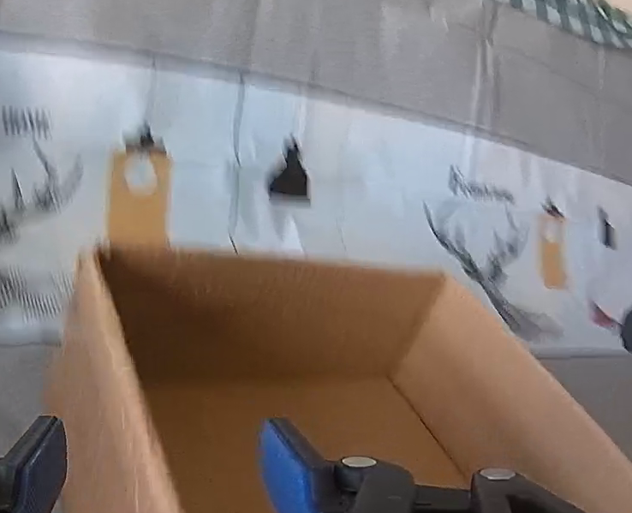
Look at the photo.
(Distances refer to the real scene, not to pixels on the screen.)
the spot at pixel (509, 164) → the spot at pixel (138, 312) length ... 64.9 centimetres
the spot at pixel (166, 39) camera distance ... 57.9 centimetres
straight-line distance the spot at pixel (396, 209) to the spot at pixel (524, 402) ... 39.0 centimetres
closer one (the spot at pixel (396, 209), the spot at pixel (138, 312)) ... the spot at pixel (138, 312)
